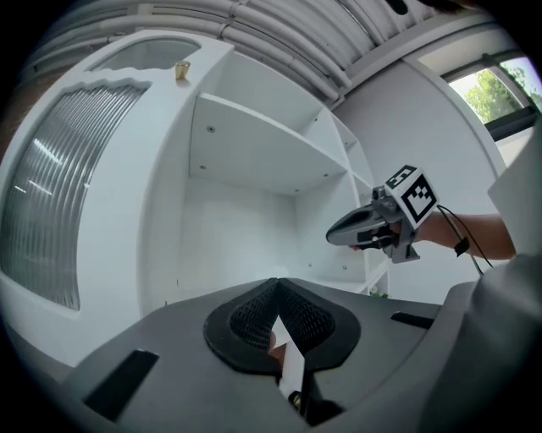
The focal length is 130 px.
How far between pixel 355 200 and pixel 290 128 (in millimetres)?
430

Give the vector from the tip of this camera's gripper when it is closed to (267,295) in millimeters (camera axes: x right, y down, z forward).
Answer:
(-14, 9, -19)

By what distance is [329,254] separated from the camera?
359 millimetres

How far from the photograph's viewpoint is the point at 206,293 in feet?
0.899

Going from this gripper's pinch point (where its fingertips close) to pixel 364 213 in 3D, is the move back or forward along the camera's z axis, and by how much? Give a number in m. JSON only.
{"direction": "forward", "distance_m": 0.107}

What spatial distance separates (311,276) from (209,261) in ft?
1.060

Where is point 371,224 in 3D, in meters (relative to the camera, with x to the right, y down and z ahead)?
(0.146, 0.013, 0.167)

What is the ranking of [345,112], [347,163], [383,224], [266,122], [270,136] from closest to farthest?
[383,224]
[266,122]
[270,136]
[347,163]
[345,112]

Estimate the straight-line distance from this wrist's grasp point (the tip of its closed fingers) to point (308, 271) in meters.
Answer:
0.355

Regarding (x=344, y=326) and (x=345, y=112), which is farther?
(x=345, y=112)

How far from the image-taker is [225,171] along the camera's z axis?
313 mm

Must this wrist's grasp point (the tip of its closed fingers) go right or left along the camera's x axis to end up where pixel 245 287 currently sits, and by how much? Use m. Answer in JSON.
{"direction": "left", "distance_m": 0.030}

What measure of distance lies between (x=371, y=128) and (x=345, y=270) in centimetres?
111.7

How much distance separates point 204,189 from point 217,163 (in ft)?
0.310

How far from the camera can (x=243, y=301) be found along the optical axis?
68 millimetres

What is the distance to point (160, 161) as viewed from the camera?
3.29 inches

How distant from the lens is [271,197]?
0.455 metres

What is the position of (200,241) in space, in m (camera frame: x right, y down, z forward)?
(-0.190, 0.066, 0.299)

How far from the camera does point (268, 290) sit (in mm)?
94

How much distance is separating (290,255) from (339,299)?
38.8 centimetres

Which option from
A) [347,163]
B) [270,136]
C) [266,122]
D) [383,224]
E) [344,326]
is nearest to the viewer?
[344,326]

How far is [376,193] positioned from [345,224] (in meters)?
0.084

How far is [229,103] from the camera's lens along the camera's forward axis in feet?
0.491

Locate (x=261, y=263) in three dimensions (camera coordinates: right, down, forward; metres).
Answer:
(-0.040, 0.146, 0.376)

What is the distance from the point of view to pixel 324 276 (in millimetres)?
361

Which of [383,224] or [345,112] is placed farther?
[345,112]

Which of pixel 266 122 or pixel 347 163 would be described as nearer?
pixel 266 122
